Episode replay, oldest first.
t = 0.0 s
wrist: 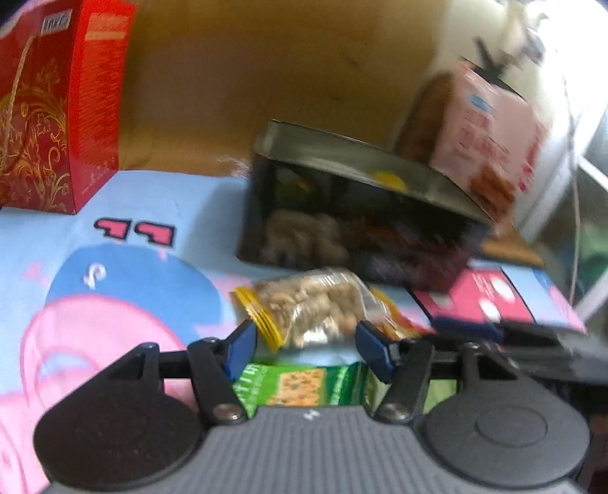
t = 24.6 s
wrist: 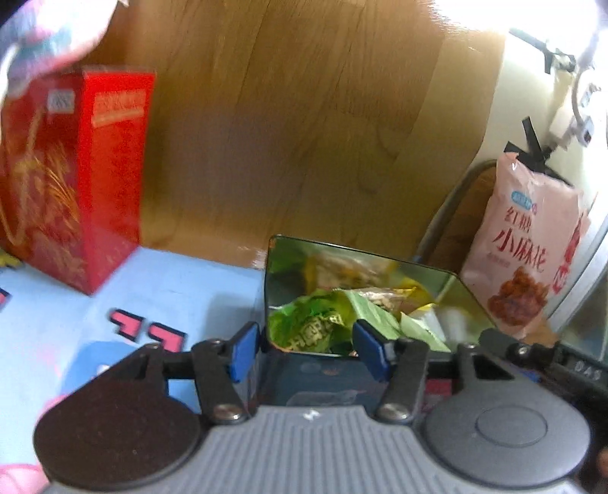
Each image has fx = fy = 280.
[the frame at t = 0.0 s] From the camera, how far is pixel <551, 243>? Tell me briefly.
Depth: 19.6in.
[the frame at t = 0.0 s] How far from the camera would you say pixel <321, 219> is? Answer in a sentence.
It's 7.4in away.
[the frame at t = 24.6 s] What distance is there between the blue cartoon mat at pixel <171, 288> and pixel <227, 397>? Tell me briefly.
8.8in
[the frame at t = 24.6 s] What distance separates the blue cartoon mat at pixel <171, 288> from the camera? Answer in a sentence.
That's 10.0in.
